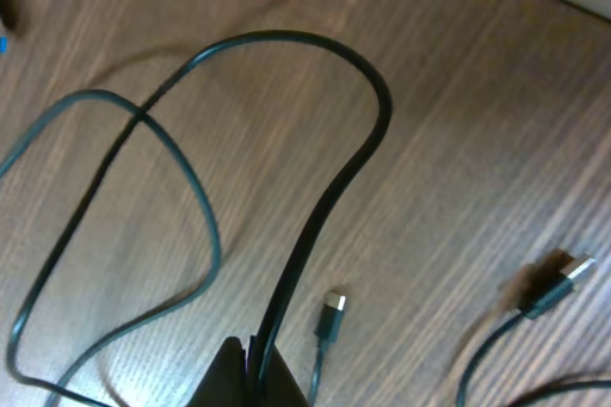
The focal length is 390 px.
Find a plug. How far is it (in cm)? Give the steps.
Location: (549, 291)
Endpoints: (520, 311), (595, 261)
Size in pixels = √((595 - 520)² + (311 - 261)²) = 90 px
True size ≈ 3.7 cm
Distance from the camera = focal length × true size / size in pixels = 390 × 3.7 / 90 = 16.0 cm
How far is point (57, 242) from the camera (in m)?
0.21
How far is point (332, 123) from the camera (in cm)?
18.1
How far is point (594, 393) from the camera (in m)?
0.17
